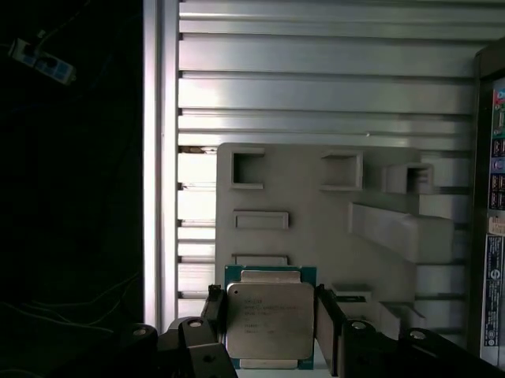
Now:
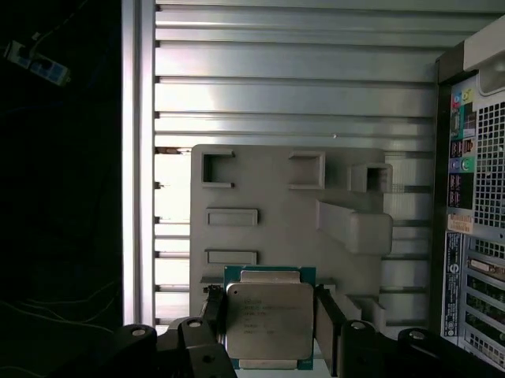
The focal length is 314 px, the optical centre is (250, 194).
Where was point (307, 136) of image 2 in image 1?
[339, 134]
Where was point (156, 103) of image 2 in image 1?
[179, 99]
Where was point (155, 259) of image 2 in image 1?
[177, 264]
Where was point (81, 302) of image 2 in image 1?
[87, 304]
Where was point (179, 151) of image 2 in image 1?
[203, 150]
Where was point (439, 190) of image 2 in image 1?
[480, 191]
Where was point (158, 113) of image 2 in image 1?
[181, 110]
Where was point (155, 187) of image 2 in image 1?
[178, 188]
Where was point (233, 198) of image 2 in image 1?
[261, 200]
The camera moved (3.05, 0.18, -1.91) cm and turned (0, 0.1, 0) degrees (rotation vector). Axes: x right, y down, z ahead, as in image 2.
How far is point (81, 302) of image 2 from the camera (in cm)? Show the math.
Same point in image 1: (87, 304)
Lens distortion: small
Without the rotation = (87, 304) rotated by (0, -0.1, 0) degrees = (86, 304)
Shift in x = 86 - 81 = 5 px, too small to triangulate
Depth by eye ≈ 121.9 cm
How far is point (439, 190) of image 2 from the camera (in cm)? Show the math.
Same point in image 1: (480, 191)
Lens distortion: small
Without the rotation = (480, 191) rotated by (0, -0.1, 0) degrees = (479, 191)
Shift in x = 479 - 439 = 40 px
Pixels from centre = 479 - 250 = 229 px
Depth = (focal length × move right - pixels from centre × move ahead) / shift = (314 × 3.05 - 229 × (-1.91)) / 40 = (957.7 - (-437.39)) / 40 = 1395.09 / 40 = 34.9 cm
